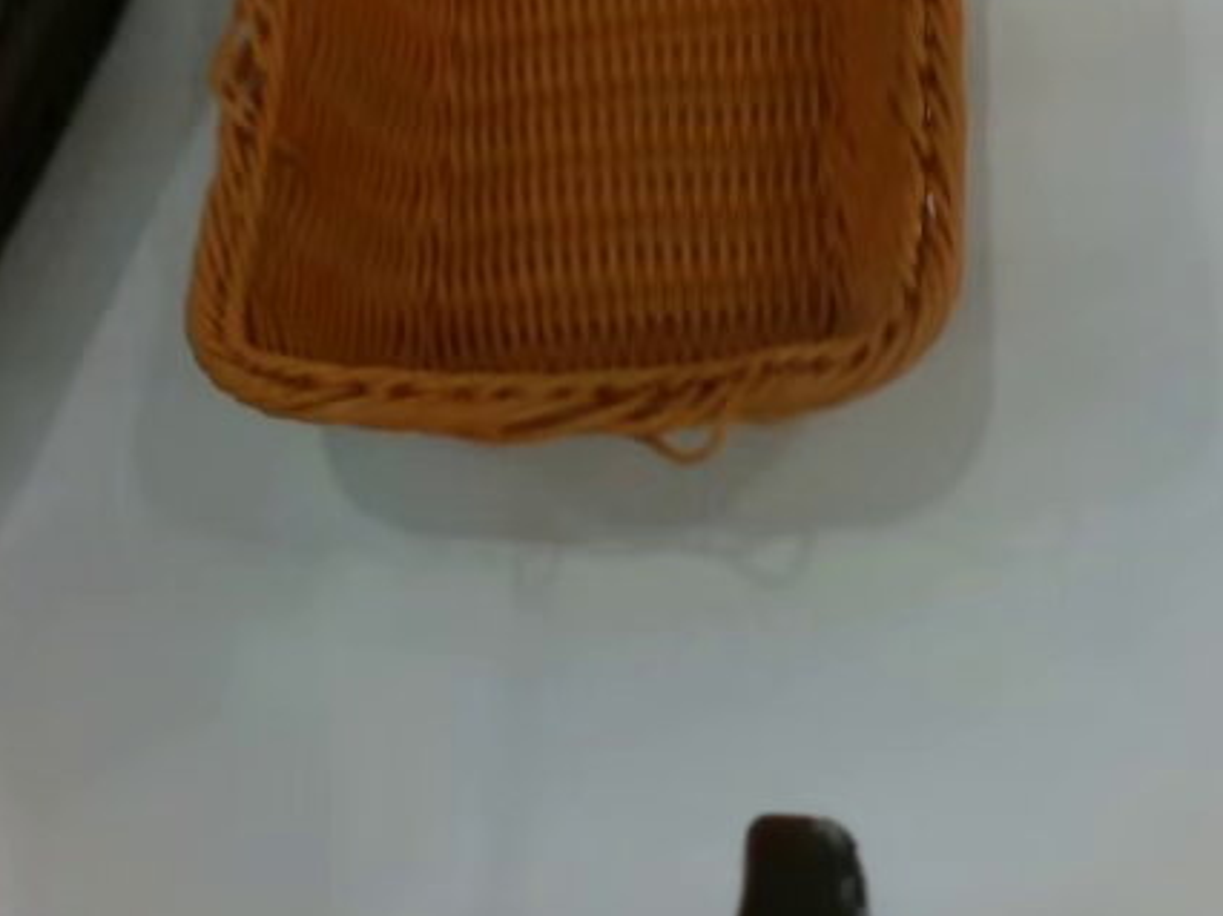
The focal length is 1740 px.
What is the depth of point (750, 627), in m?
0.48
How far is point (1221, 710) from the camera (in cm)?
44.5
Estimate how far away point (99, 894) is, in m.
0.49
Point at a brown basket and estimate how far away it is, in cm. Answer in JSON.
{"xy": [592, 78], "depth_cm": 54.4}
